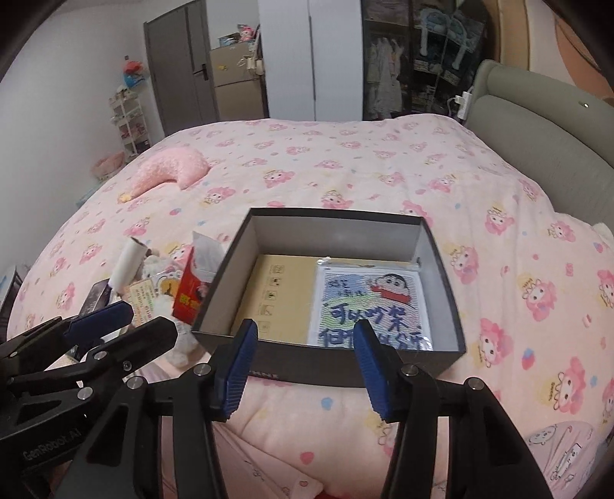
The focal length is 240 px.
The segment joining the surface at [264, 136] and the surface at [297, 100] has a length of 38.9 inches.
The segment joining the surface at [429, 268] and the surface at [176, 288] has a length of 14.8 inches.
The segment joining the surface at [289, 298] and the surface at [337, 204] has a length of 10.4 inches.
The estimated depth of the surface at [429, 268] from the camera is 12.1 inches.
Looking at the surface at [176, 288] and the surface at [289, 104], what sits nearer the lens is the surface at [176, 288].
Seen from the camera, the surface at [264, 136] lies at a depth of 34.5 inches.
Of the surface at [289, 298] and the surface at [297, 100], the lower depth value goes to the surface at [289, 298].
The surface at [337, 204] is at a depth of 20.1 inches.
